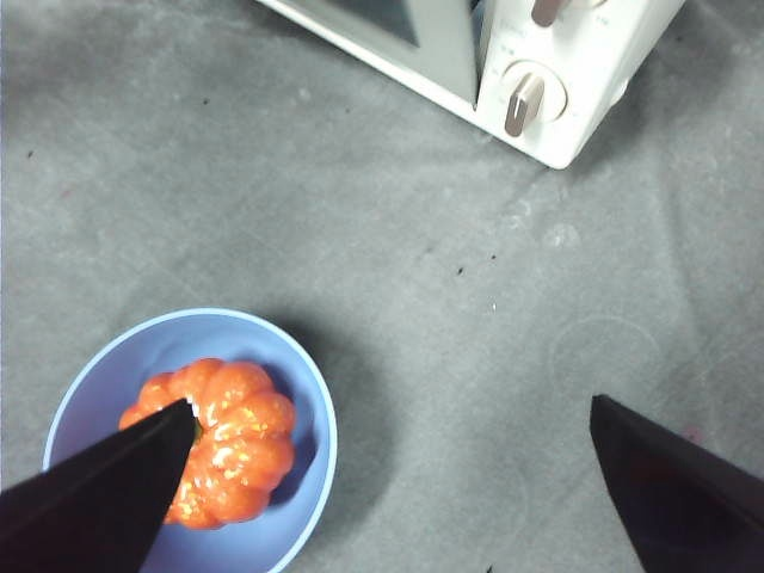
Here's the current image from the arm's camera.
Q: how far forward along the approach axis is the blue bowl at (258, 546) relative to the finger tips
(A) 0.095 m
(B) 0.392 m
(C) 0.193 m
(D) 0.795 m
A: A
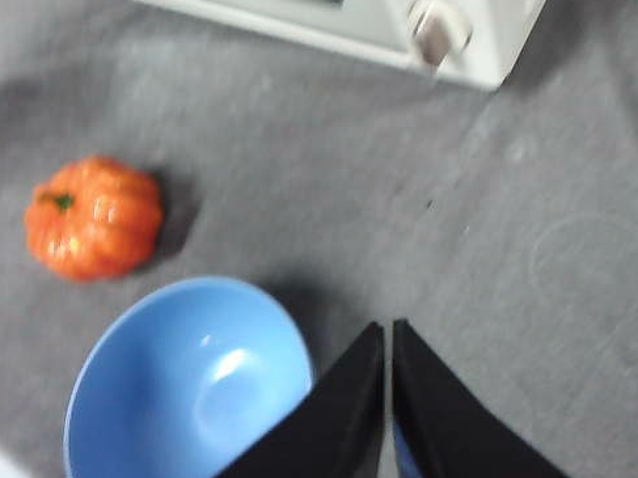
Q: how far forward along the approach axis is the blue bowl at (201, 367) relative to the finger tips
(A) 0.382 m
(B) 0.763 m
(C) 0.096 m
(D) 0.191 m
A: D
